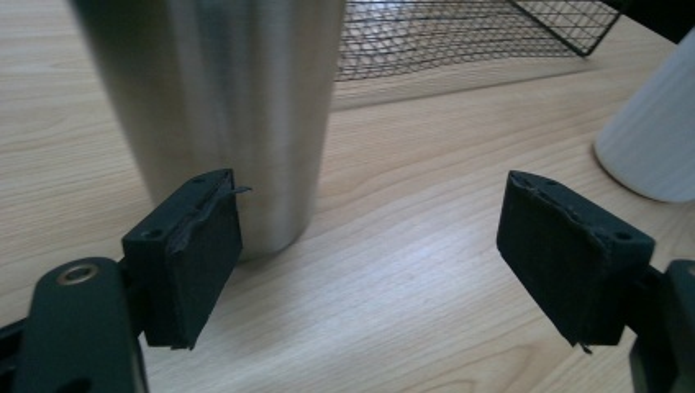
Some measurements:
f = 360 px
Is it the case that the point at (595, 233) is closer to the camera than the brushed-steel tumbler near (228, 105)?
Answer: yes
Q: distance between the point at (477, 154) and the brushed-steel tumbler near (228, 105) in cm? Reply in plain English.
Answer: It's about 21.0 centimetres.
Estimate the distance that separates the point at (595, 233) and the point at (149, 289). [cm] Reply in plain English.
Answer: About 8.8 centimetres apart.
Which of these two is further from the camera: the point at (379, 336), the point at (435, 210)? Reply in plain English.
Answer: The point at (435, 210) sits farther back.
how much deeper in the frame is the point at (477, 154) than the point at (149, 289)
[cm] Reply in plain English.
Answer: Estimated 20.1 centimetres.
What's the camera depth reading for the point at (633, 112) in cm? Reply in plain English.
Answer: The depth is 25.5 centimetres.
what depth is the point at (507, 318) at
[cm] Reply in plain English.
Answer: 19.1 centimetres, roughly.
